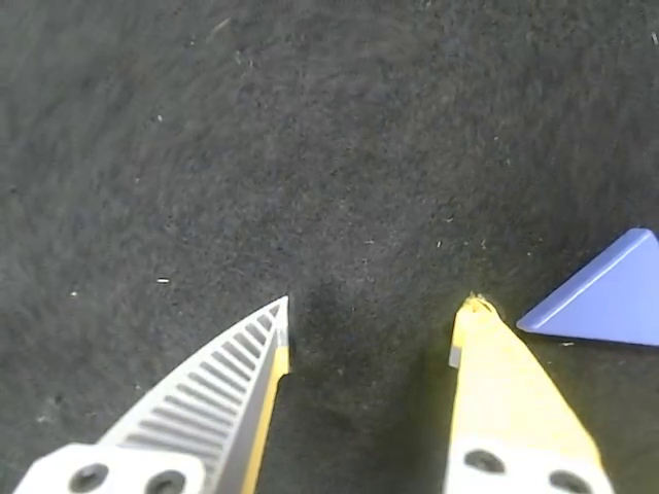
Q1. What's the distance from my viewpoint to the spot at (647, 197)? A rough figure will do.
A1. 6 inches

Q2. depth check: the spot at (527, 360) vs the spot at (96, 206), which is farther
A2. The spot at (96, 206)

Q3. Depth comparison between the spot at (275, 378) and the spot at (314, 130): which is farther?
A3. The spot at (314, 130)

